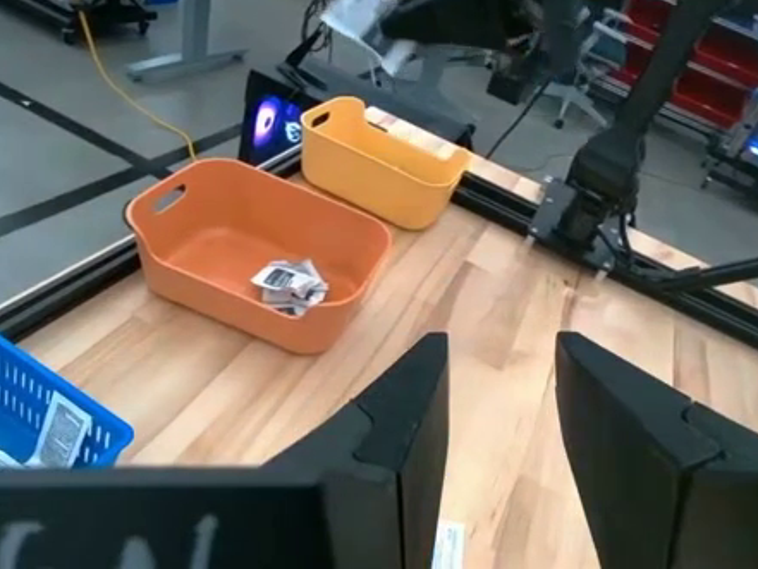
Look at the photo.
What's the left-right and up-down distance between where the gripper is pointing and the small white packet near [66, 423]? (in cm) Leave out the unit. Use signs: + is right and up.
[-24.9, -15.2]
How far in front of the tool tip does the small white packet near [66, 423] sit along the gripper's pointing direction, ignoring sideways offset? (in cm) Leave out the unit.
18.7
